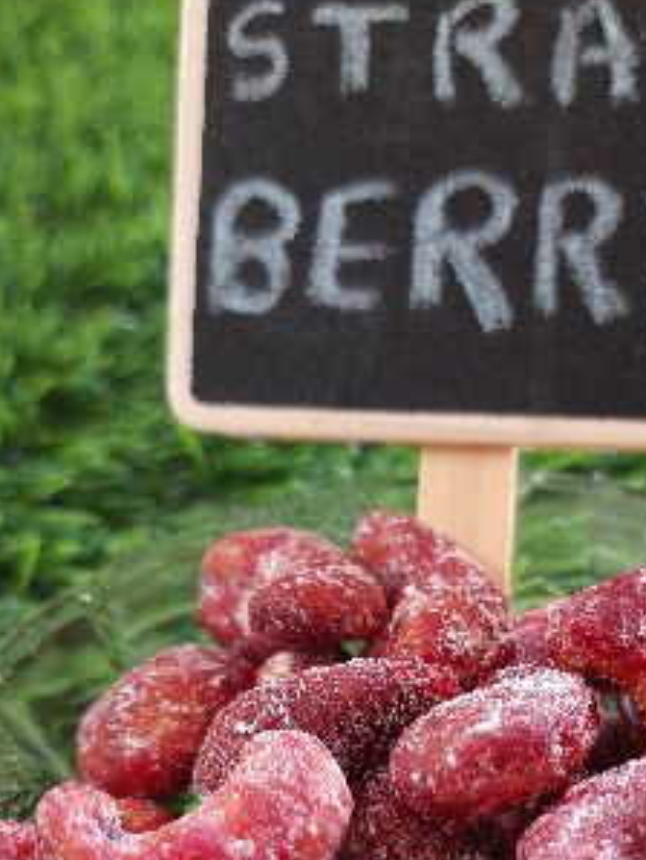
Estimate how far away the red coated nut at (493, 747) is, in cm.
23.8
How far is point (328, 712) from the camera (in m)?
0.252
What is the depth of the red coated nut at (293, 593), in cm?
27.3
